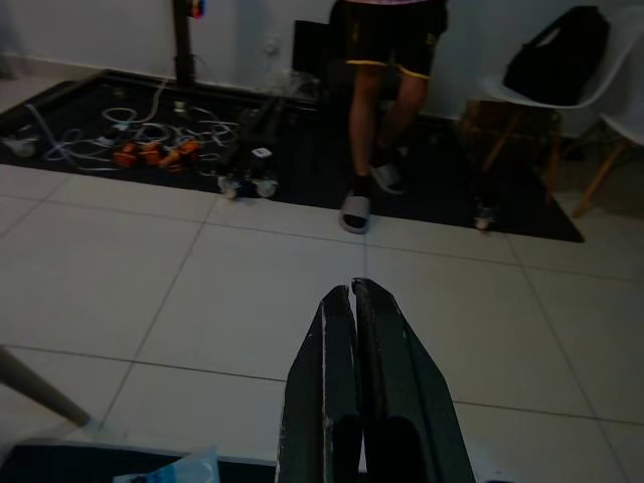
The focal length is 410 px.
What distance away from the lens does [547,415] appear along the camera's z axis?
947 mm

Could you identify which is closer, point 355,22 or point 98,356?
point 98,356

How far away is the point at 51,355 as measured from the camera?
923 mm

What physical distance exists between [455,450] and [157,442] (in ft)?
2.99

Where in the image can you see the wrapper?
[182, 469]

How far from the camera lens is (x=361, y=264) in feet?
4.20

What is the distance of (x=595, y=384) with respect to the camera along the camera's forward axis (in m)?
1.03

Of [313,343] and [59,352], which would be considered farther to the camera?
[59,352]

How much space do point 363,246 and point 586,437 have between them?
2.482 ft

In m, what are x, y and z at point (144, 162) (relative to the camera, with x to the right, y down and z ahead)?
(-0.669, -0.274, 1.529)

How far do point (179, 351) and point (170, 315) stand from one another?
4.49 inches

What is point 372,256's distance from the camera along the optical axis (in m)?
1.32

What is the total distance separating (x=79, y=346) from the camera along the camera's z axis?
94.9cm

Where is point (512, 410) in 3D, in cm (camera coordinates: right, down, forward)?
(43.4, 40.1, 94.4)

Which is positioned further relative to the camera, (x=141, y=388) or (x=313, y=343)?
(x=141, y=388)

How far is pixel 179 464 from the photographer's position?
781 millimetres

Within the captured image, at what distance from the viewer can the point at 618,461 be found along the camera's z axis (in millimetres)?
887
